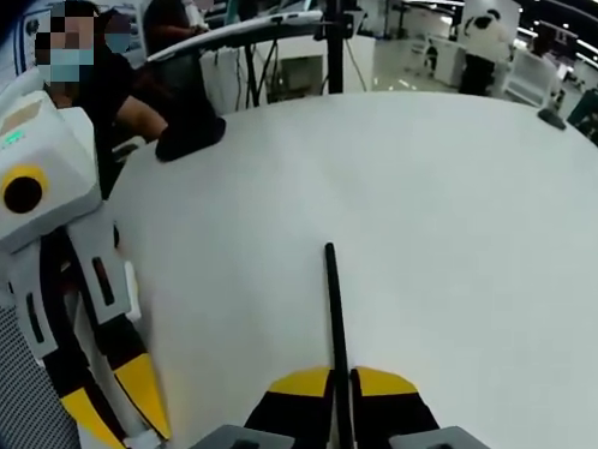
**Question:** How far does the point at (270, 108) lie from the point of view of this shot (millimeters)? Digits only.
**Answer:** 368

**Question:** How far does the point at (306, 227) lie from the point of view of this shot (millimeters)? Digits only.
**Answer:** 188

**Question:** How far does the point at (544, 161) lie from the point of view of this shot (millimeters)? Digits only.
**Answer:** 248

